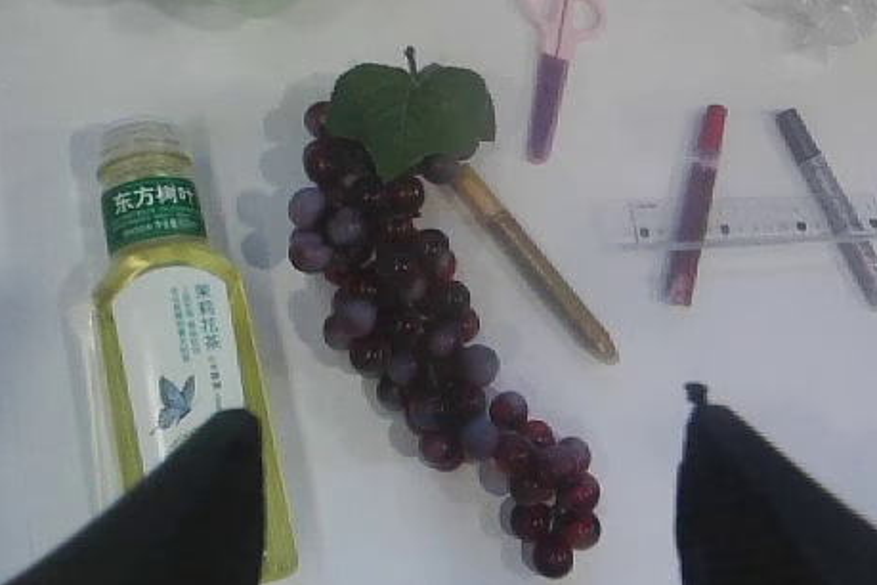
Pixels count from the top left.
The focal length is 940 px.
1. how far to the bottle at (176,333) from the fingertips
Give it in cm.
27.5
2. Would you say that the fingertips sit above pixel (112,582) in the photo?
yes
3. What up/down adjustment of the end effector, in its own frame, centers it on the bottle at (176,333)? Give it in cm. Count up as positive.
-9.9
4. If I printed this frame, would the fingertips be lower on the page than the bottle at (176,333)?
yes
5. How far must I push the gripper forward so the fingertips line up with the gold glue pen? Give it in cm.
36.3
